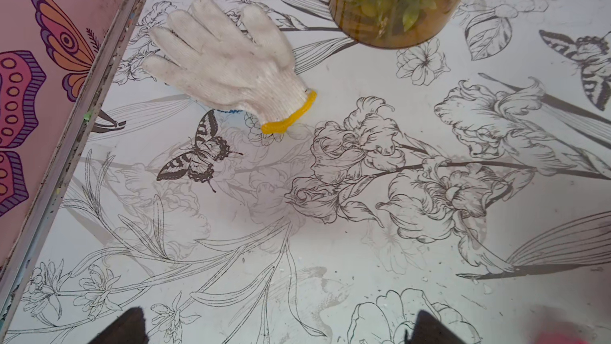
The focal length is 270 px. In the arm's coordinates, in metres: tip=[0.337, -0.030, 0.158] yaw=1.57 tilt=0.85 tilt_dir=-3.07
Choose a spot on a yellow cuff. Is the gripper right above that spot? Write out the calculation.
Yellow cuff: at (279, 126)
Where the gripper would land: (293, 302)
Error right in the image ≈ -0.011 m
Error up in the image ≈ 0.150 m
Image right, in the arm's axes = (cos(yaw), sin(yaw)) = (cos(1.57), sin(1.57)) = (0.001, 1.000)
Image up, in the arm's axes = (-sin(yaw), cos(yaw)) = (-1.000, 0.001)
Move = error right * image right + error up * image up = -0.011 * (0.001, 1.000) + 0.150 * (-1.000, 0.001) = (-0.150, -0.011) m
New position = tip + move = (0.337, -0.030) + (-0.150, -0.011) = (0.187, -0.041) m
Distance to move = sqrt((-0.150)^2 + (-0.011)^2) = 0.150 m
Lined up (within 0.02 m)? 0.150 >= 0.02, so no
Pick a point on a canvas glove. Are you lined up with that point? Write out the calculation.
Canvas glove: at (231, 71)
Where the gripper would land: (293, 302)
Error right in the image ≈ -0.065 m
Error up in the image ≈ 0.222 m
Image right, in the arm's axes = (cos(yaw), sin(yaw)) = (cos(1.57), sin(1.57)) = (0.001, 1.000)
Image up, in the arm's axes = (-sin(yaw), cos(yaw)) = (-1.000, 0.001)
Move = error right * image right + error up * image up = -0.065 * (0.001, 1.000) + 0.222 * (-1.000, 0.001) = (-0.222, -0.065) m
New position = tip + move = (0.337, -0.030) + (-0.222, -0.065) = (0.115, -0.095) m
Distance to move = sqrt((-0.222)^2 + (-0.065)^2) = 0.231 m
Lined up (within 0.02 m)? 0.231 >= 0.02, so no
